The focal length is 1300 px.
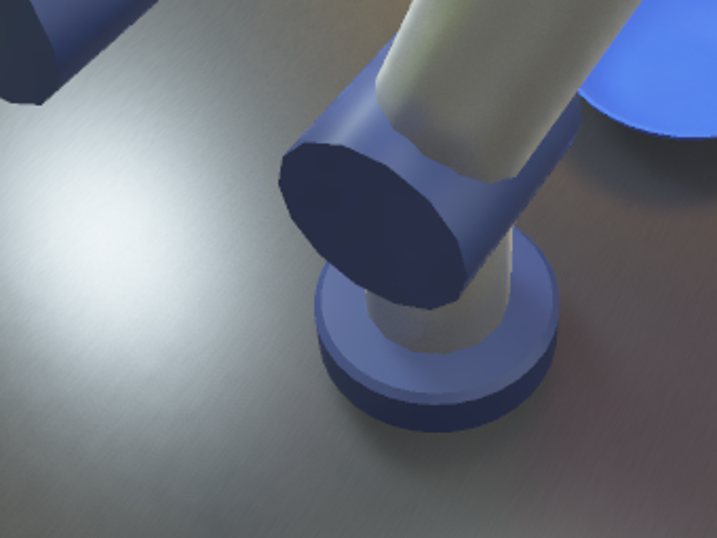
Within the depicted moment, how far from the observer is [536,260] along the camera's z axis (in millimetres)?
687

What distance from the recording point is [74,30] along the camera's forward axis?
0.484 meters

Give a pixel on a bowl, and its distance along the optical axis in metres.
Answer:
(699, 60), 0.815 metres

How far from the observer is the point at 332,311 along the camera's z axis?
2.216 ft

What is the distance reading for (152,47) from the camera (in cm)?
85.5
